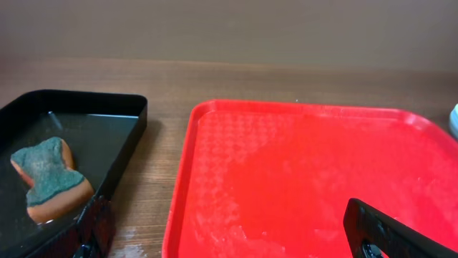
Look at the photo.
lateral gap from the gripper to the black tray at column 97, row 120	left: 0.203 metres
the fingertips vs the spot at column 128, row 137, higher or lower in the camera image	lower
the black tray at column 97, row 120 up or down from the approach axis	down
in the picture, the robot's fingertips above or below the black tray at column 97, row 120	below
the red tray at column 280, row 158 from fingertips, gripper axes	right: 0.071 metres, then down: 0.105 metres, then forward: 0.200 metres
